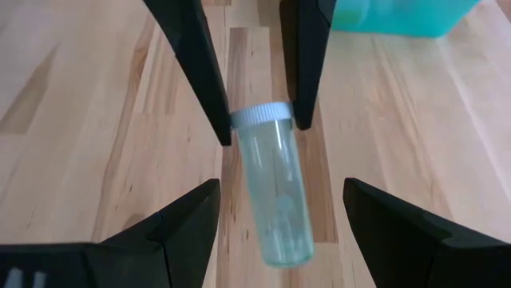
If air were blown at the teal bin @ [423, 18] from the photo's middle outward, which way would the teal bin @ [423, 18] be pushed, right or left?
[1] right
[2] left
1
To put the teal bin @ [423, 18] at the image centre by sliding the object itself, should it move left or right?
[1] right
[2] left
2
